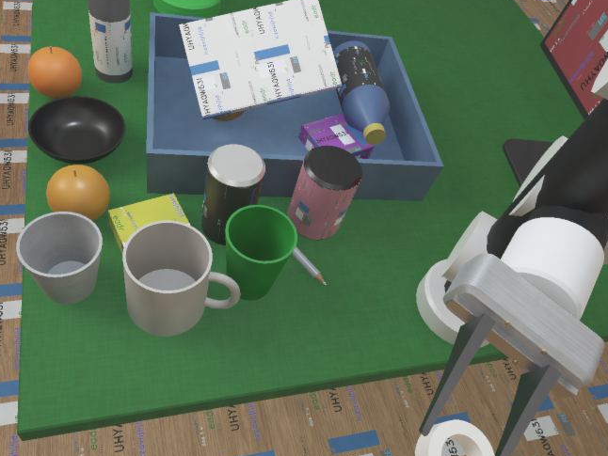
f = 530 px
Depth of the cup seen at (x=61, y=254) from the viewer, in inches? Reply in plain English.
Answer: The depth of the cup seen at (x=61, y=254) is 23.6 inches.
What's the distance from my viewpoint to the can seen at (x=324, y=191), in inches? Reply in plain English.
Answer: The z-distance from the camera to the can seen at (x=324, y=191) is 25.1 inches.
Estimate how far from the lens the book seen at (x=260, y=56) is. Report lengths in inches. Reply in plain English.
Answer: The depth of the book seen at (x=260, y=56) is 29.6 inches.
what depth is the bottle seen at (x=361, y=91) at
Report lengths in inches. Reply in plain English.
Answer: Along the camera's viewing axis, the bottle seen at (x=361, y=91) is 30.7 inches out.
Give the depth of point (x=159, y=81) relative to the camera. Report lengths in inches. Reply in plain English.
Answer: In camera coordinates, point (x=159, y=81) has a depth of 32.9 inches.
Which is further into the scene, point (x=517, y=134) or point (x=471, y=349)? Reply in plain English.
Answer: Measured from the camera, the farther of point (x=517, y=134) and point (x=471, y=349) is point (x=517, y=134).
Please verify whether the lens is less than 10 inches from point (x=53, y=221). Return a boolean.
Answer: false
